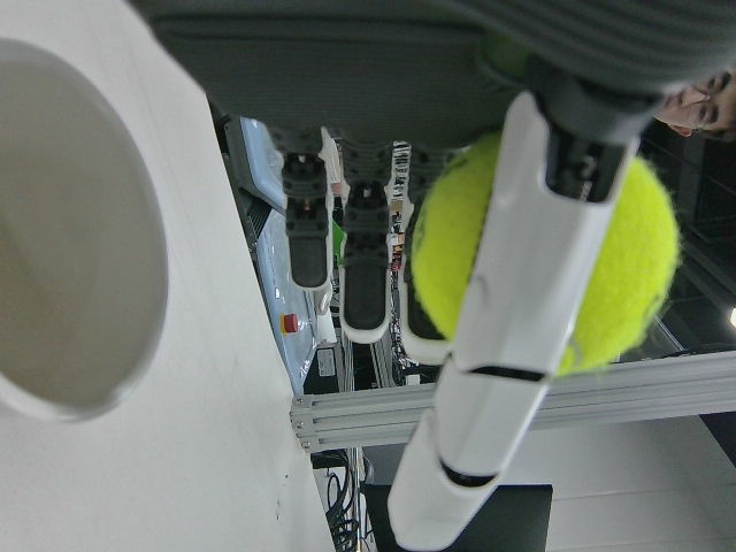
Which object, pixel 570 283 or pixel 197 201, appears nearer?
pixel 570 283

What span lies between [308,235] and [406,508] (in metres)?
0.103

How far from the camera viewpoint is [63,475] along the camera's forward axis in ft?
0.804

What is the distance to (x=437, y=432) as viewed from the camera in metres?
0.094

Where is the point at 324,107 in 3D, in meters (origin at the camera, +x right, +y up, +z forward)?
(-0.007, 0.027, 0.087)

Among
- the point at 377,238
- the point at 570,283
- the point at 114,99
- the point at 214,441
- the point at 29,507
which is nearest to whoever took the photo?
the point at 570,283

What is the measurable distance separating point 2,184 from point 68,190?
0.060 ft

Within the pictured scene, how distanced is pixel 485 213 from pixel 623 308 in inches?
1.17

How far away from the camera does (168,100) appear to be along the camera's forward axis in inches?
15.87

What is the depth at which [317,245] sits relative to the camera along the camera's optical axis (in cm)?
19.0

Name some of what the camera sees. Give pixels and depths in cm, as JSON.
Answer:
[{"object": "ball", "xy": [616, 259], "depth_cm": 9.0}]

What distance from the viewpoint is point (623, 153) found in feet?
0.225

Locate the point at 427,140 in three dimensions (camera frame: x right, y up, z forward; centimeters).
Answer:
(1.0, 2.4, 9.6)

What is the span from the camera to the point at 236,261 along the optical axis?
0.508 metres

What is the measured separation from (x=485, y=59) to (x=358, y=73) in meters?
0.019

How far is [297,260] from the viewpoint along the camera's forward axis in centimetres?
19.3

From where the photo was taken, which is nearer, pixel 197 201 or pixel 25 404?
pixel 25 404

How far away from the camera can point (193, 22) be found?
0.073 meters
